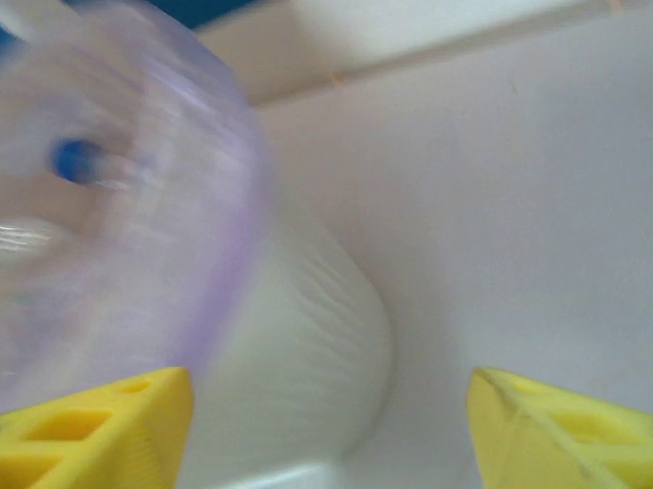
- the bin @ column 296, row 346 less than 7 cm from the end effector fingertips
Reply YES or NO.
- NO
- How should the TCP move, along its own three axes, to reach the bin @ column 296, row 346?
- left: 1.7 cm, then down: 6.7 cm, then forward: 9.1 cm
